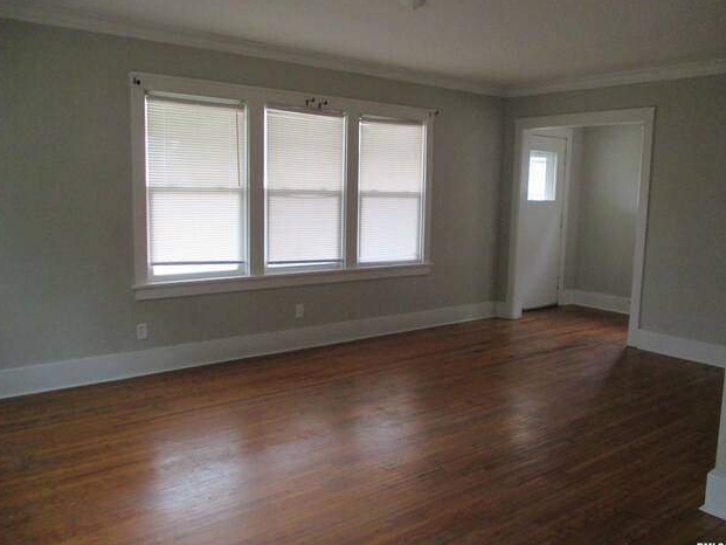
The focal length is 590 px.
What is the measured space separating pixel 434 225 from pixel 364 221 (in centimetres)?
91

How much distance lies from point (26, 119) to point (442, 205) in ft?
12.8

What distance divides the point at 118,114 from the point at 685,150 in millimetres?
4695

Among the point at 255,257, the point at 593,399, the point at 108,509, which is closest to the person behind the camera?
the point at 108,509

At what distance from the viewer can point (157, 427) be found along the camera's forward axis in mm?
3609

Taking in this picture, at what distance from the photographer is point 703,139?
5.12 meters

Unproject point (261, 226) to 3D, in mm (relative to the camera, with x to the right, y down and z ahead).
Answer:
(-862, -391, 5033)

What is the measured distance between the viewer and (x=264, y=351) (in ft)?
17.0

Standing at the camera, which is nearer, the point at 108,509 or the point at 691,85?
the point at 108,509

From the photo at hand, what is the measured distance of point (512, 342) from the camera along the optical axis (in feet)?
19.3

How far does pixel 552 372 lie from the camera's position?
4911 mm

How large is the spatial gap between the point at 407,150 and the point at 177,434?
3621 millimetres

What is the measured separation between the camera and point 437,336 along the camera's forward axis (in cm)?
603

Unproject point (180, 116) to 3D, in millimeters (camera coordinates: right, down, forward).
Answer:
(-1389, -1188, 4525)

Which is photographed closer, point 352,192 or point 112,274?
point 112,274

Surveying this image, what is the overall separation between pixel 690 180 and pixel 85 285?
5036 millimetres

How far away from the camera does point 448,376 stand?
4.75 meters

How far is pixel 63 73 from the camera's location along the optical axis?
401 centimetres

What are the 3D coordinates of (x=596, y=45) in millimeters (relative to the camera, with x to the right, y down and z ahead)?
(1777, -1728, 4535)

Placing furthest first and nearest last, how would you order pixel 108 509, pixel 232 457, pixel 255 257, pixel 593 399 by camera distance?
pixel 255 257
pixel 593 399
pixel 232 457
pixel 108 509

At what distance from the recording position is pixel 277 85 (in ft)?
16.4

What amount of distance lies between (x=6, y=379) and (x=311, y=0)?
3185 mm
